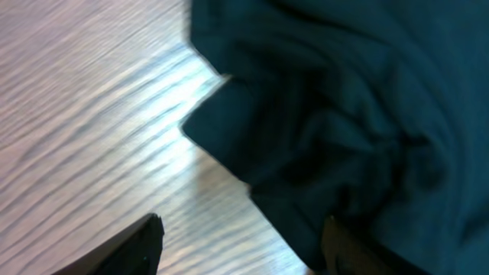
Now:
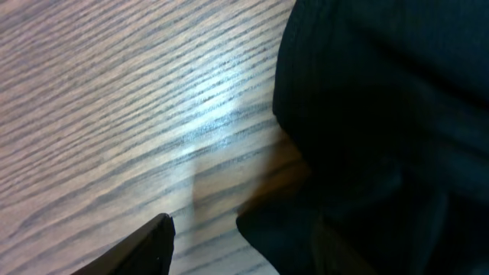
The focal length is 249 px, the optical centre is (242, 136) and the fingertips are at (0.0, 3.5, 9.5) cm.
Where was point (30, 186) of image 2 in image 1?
[19, 129]
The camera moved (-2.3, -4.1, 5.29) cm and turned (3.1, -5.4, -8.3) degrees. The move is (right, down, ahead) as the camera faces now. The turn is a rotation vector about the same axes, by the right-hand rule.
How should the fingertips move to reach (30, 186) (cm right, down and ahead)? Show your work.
In image 1: (19, 129)
Lens distortion: small
With the camera's turn undone = (19, 129) rotated by (-3.1, 5.4, 8.3) degrees = (61, 114)
Disparity in y = 114 - 186 = -72 px
Pixels from centre = 114 - 136 = -22 px
Depth = (focal length * move down - pixels from centre * move ahead) / disparity = (249 * (-4.1) - (-22) * 5.29) / (-72) = (-1020.9 - (-116.38)) / (-72) = -904.52 / (-72) = 12.6 cm
Right of the camera ≈ -10.9 cm
Down from the camera ≈ 2.5 cm
Offset = (right, down, depth) - fingertips = (-10.9, 2.5, 12.6) - (0.0, 3.5, 9.5) = (-10.9, -1.0, 3.1) cm
Between the fingers? no
